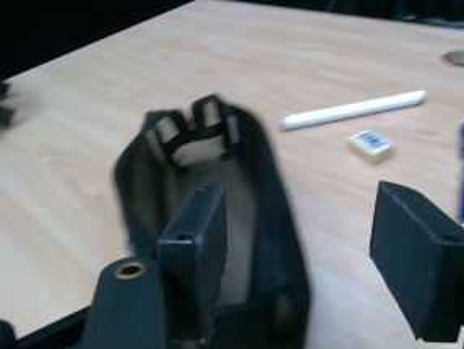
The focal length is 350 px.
true width of the small eraser	33mm
